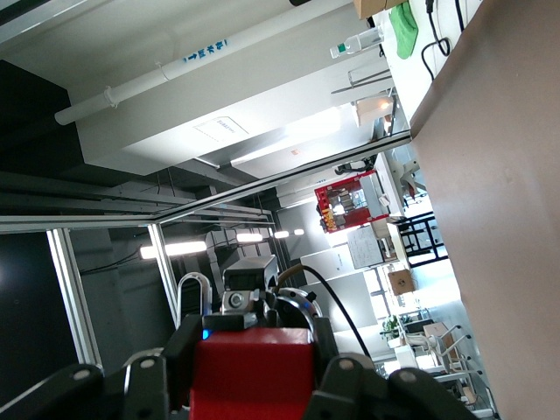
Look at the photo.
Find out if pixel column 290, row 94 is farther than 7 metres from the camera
No.
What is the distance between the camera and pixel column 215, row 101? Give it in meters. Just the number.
2.91
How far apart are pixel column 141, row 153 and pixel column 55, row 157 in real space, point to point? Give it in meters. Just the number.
0.82
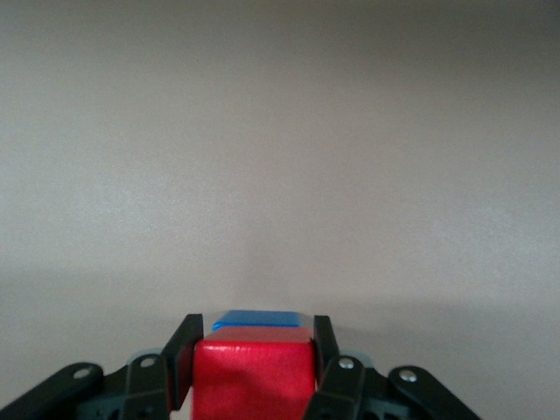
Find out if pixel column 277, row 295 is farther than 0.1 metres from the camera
Yes.
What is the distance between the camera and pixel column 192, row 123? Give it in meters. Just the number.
0.25
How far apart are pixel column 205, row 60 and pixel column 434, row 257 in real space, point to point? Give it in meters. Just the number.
0.22
